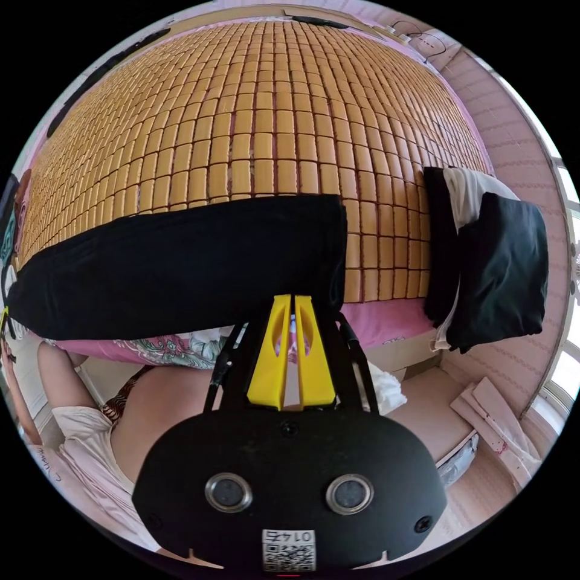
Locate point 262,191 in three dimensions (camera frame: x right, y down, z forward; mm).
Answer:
(-28, -117, 169)

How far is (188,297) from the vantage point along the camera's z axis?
0.171m

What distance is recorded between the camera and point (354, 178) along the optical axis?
17.6 cm

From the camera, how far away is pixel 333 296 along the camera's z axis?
0.183 meters

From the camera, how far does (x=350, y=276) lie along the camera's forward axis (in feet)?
0.661

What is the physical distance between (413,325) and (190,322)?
0.333m

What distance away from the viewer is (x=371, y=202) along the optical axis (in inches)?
7.30

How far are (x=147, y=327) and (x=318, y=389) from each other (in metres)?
0.224

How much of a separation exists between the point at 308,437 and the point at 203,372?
258 millimetres

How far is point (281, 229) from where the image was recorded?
0.171 metres

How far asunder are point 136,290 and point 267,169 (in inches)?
8.43

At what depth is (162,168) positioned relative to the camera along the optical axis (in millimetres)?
145

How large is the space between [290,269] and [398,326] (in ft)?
0.643

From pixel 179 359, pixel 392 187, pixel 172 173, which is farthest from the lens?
pixel 179 359

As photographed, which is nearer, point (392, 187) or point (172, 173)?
point (172, 173)

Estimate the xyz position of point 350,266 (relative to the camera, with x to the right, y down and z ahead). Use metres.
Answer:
(0.078, -0.037, 0.199)

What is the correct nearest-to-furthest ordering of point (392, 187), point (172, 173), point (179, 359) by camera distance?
point (172, 173) < point (392, 187) < point (179, 359)

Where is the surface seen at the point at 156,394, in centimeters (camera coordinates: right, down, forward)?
(-19.6, 14.7, 18.1)

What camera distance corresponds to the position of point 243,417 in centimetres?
4.7

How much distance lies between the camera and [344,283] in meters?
0.196

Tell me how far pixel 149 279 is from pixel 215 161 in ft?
0.527

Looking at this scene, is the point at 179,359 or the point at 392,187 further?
the point at 179,359

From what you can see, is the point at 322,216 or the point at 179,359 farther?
the point at 179,359
